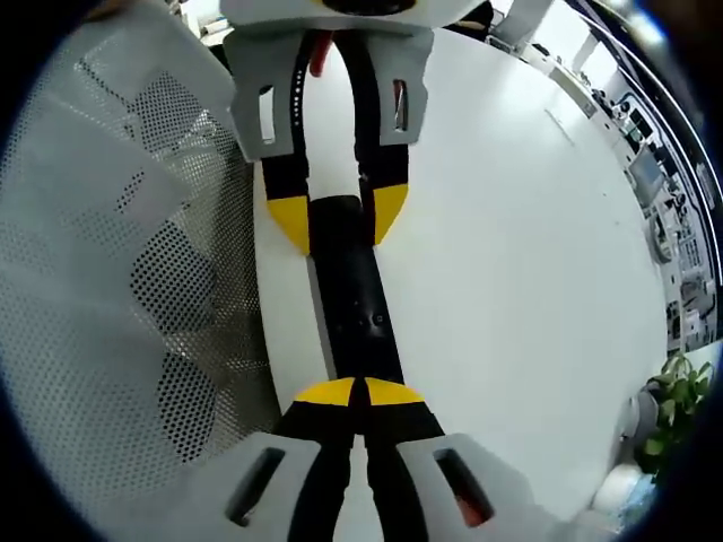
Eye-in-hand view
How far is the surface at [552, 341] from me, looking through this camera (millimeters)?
158 millimeters.
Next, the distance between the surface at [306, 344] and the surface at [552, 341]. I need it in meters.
0.21 meters.
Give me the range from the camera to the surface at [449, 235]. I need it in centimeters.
17 centimeters.
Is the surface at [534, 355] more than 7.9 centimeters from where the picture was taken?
Yes.
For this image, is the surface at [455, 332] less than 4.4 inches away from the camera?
No.
